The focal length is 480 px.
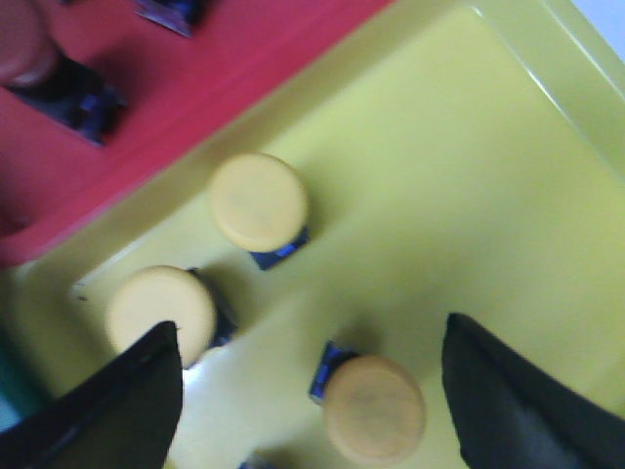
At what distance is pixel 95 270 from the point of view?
251mm

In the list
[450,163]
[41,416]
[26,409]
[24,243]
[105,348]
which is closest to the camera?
[41,416]

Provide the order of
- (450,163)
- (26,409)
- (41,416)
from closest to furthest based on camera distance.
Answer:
(41,416), (26,409), (450,163)

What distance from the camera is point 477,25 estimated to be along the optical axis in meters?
0.284

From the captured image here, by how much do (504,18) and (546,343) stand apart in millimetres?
182

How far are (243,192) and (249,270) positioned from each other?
7.8cm

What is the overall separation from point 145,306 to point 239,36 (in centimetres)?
17.0

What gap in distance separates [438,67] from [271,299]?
16.2 centimetres

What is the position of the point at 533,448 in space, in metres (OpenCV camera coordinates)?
(0.034, 0.034, 0.073)

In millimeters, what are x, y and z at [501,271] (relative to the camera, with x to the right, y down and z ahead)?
(103, 26, 258)

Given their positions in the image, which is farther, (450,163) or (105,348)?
(450,163)

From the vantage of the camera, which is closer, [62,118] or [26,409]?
[26,409]

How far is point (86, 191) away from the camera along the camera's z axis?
22.8cm

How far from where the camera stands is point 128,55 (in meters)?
0.270

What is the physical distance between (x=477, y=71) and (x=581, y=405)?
240 mm

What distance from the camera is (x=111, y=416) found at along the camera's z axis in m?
0.077

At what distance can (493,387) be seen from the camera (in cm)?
8.8

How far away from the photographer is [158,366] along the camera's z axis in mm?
96

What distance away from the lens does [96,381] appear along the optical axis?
0.279ft

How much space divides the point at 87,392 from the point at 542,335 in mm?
237

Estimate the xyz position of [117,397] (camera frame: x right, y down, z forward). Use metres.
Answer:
(-0.032, 0.029, 0.080)

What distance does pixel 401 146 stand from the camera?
269 mm

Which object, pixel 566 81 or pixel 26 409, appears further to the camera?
pixel 566 81
